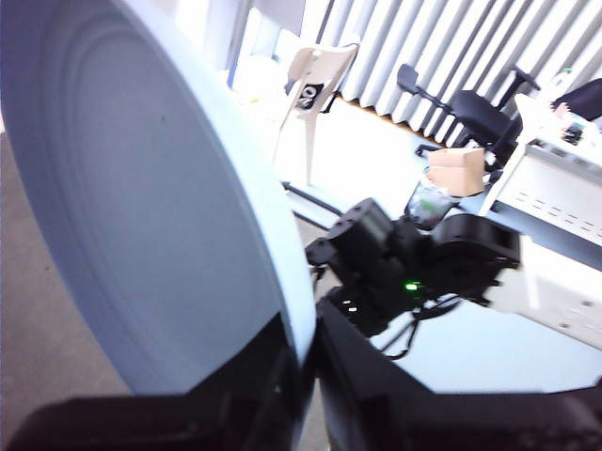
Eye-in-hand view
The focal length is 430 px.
| camera depth of the spot at (x=195, y=324) (centimeters) | 19.1 |
| lens-to-spot at (x=105, y=42) distance (centimeters) | 15.3 |
| the spot at (x=34, y=245) range from camera (centimeters) | 68.3 |
| the spot at (x=336, y=375) range from camera (centimeters) | 8.9 |
| camera-nearest of the spot at (x=342, y=247) and the spot at (x=17, y=303) | spot at (x=342, y=247) |
